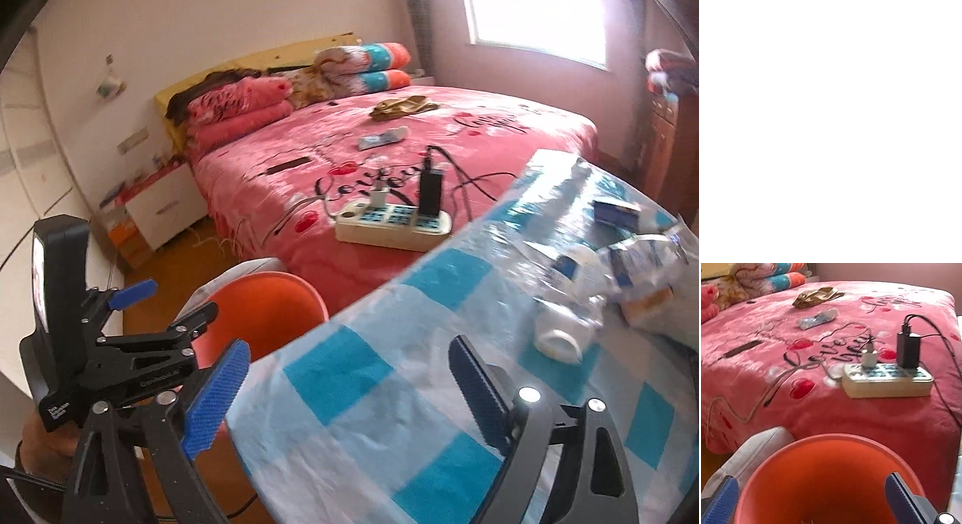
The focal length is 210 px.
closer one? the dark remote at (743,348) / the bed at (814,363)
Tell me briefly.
Looks like the bed.
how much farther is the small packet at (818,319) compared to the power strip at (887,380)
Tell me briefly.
Depth difference is 42 centimetres.
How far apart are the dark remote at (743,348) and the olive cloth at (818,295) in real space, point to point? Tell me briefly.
59 centimetres or so.
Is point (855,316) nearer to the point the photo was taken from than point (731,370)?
no
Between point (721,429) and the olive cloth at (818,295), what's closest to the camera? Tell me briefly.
Point (721,429).
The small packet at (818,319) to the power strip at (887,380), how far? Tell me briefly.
roughly 52 centimetres
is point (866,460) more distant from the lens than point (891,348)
no
